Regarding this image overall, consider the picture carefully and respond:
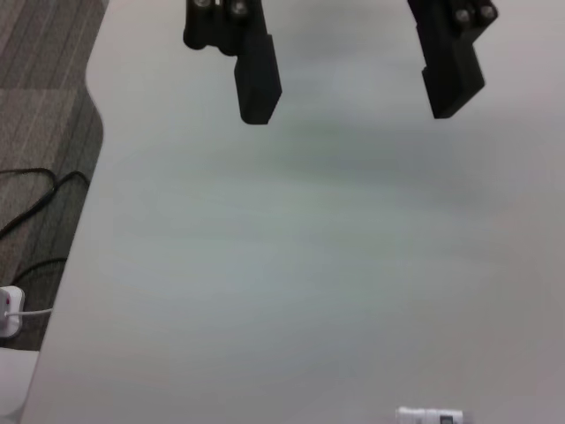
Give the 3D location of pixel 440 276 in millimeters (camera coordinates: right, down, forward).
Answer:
(73, 31, 260)

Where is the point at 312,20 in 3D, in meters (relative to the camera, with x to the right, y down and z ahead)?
(0.016, -0.129, 0.359)

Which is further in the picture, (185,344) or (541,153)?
(541,153)

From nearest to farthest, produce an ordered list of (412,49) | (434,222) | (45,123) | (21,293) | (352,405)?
1. (352,405)
2. (434,222)
3. (412,49)
4. (21,293)
5. (45,123)

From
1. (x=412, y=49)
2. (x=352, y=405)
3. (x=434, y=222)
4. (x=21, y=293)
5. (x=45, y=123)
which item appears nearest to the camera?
(x=352, y=405)

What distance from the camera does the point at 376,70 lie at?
0.334 meters

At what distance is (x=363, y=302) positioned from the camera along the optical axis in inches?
10.02

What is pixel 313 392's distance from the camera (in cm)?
23.4

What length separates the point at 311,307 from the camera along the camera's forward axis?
10.01 inches

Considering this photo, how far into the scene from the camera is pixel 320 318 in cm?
25.1

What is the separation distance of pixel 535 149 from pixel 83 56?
146.5cm

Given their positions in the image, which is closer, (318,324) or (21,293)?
(318,324)

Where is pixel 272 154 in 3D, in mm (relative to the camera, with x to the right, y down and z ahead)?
(-9, -34, 303)

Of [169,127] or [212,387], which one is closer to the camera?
[212,387]

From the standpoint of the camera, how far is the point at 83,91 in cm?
144.4

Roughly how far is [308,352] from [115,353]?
89 mm

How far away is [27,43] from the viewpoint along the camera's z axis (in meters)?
1.548

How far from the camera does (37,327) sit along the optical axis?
3.712ft

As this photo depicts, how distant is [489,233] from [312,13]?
191mm

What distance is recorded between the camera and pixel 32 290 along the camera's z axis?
3.827ft

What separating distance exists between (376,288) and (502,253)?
66 mm

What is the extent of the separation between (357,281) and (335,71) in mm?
142

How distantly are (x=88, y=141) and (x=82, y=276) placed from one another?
1.177 metres
